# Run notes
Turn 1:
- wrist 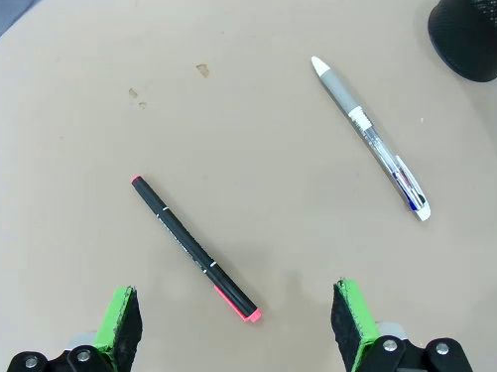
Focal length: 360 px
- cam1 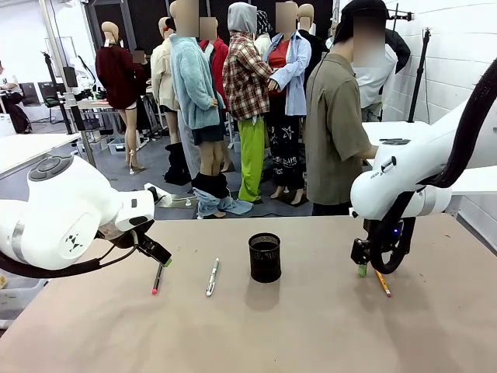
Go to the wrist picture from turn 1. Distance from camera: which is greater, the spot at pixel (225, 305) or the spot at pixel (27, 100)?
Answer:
The spot at pixel (27, 100).
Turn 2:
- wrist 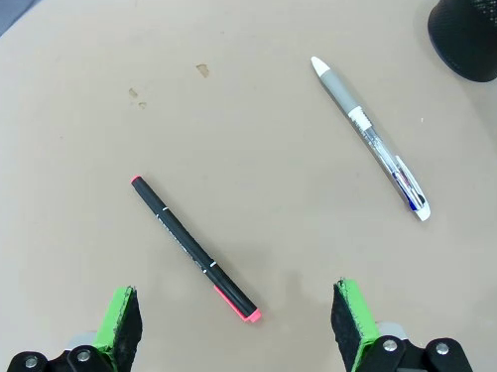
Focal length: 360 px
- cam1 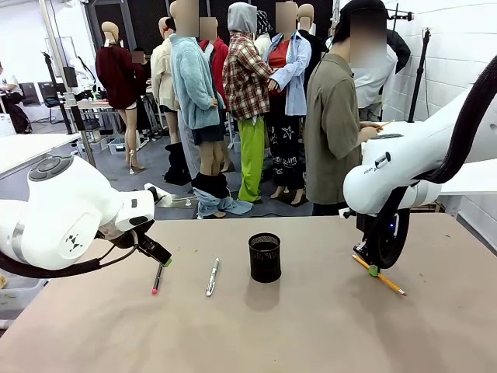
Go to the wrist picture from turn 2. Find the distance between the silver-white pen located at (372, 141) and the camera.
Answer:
9.5 inches.
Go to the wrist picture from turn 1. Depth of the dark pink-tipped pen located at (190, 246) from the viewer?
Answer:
9.4 inches.
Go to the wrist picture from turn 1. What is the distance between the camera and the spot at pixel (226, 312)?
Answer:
9.5 inches.
